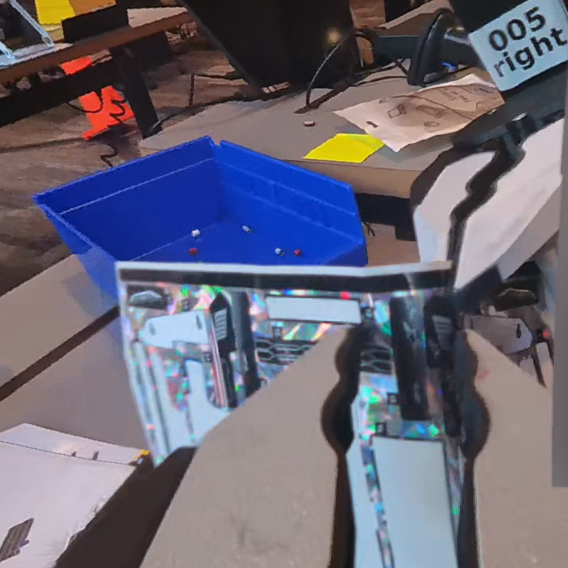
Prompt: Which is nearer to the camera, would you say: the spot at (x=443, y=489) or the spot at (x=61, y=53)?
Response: the spot at (x=443, y=489)

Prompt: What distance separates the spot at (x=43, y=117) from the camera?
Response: roughly 447.1 cm

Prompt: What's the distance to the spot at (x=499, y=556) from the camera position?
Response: roughly 6.5 cm

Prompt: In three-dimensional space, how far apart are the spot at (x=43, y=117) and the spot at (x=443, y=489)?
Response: roughly 470.1 cm

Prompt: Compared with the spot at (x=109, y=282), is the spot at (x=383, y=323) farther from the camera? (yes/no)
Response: no

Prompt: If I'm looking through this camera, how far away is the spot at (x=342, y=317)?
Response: roughly 15.0 cm

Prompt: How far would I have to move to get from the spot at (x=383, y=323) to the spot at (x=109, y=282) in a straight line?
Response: roughly 53.1 cm

